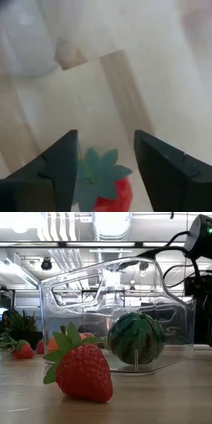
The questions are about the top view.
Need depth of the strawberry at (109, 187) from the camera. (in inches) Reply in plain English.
4.9 inches, roughly.

